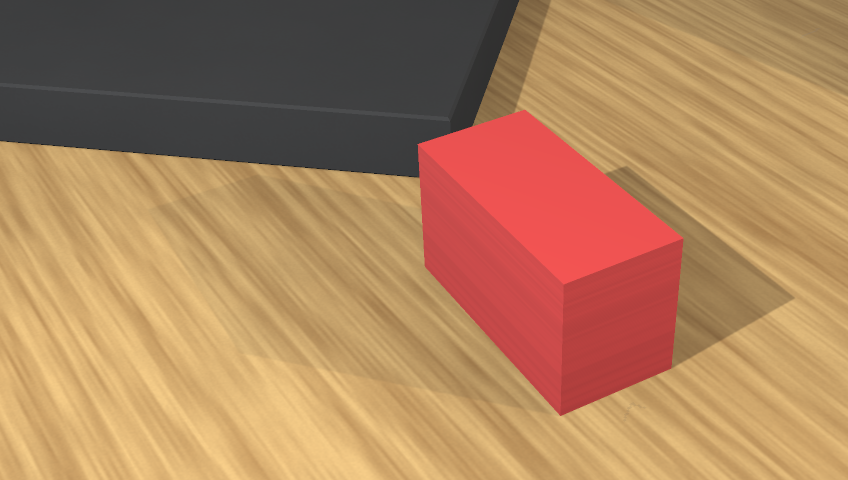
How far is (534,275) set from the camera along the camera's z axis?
0.266m

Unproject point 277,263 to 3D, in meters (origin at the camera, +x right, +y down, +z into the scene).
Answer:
(-0.038, 0.006, 0.327)

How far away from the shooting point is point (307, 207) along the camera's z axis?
34.7 cm

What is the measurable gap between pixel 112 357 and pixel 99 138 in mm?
95

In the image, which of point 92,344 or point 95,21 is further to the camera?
point 95,21

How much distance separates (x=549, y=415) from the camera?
27.7 centimetres

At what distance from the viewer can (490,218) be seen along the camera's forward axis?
10.90 inches

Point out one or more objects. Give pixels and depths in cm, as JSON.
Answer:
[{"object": "block", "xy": [550, 258], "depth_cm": 26.2}]

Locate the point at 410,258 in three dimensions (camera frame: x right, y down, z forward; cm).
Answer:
(-0.3, 0.5, 32.6)

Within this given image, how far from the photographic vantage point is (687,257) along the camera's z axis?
1.052 feet

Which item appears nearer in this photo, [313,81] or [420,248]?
[420,248]

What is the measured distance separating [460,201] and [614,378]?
0.053 metres

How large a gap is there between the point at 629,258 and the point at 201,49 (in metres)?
0.173

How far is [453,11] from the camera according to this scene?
39.3cm

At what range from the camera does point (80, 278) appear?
0.325 meters

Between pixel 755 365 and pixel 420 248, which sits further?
pixel 420 248

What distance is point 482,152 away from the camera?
29.7 cm

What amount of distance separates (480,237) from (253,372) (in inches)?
2.42
